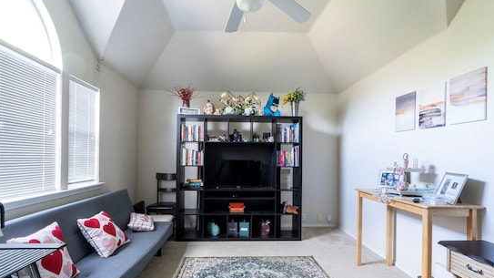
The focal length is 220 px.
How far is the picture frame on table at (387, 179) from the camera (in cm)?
250.0
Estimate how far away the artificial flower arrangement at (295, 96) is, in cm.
350.0
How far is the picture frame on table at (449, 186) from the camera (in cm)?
184.1
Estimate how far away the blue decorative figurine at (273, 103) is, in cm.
355.7
